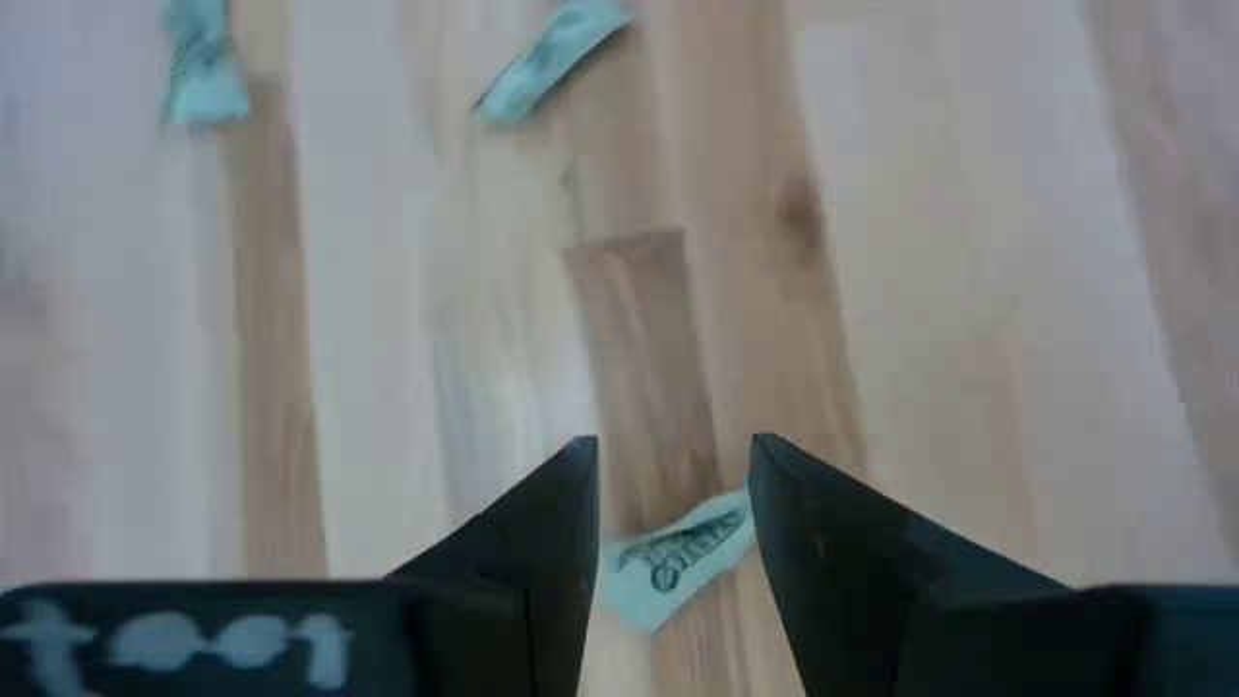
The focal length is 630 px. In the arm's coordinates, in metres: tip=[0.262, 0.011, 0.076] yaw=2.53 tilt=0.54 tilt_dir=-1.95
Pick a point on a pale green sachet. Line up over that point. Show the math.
Pale green sachet: pixel (517, 78)
Where the gripper would land: (696, 465)
Offset right in the image ≈ -0.053 m
Offset up in the image ≈ 0.121 m
Image right, in the arm's axes = (cos(yaw), sin(yaw)) = (cos(2.53), sin(2.53)) = (-0.819, 0.574)
Image up, in the arm's axes = (-sin(yaw), cos(yaw)) = (-0.574, -0.819)
Move = offset right × image right + offset up × image up = -0.053 × (-0.819, 0.574) + 0.121 × (-0.574, -0.819) = (-0.026, -0.130) m
New position = tip + move = (0.262, 0.011) + (-0.026, -0.130) = (0.236, -0.119) m
Length of the move = √((-0.026)² + (-0.130)²) = 0.133 m
Lined up before moving (within 0.02 m)? 0.133 ≥ 0.02, so no
